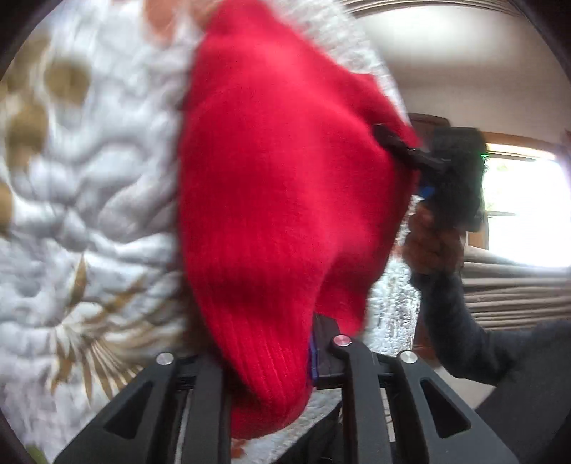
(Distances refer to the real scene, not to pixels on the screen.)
What is the direct line distance between the spot at (468, 255) and the spot at (423, 354)? Use a full sentence.

The distance from the spot at (468, 255) to the spot at (423, 354) is 26.6 inches.

How far would I have to move to get from the spot at (429, 356) to the spot at (375, 392) in a straight line? Reply in plain English.

Straight-line distance, the spot at (429, 356) to the spot at (375, 392): 57.2 inches.

How long would a straight line from the spot at (280, 230) to the spot at (324, 386) be? Use a full sentence.

The Euclidean distance from the spot at (280, 230) to the spot at (324, 386) measures 2.3 inches.

Estimate the distance between the camera and the spot at (324, 386). Use a full sentence.

From the lens, the spot at (324, 386) is about 2.6 inches away.

Am I right that the spot at (468, 255) is closer to the camera than the spot at (230, 272), or not? (yes/no)

no

Depth of the spot at (429, 356) from the viewer? Use a full sentence.

Relative to the camera, the spot at (429, 356) sits at a depth of 40.0 inches.

For the spot at (280, 230) and the spot at (423, 354), which is farther from the camera? Use a full sentence.

Comparing the spot at (423, 354) and the spot at (280, 230), the more distant object is the spot at (423, 354).

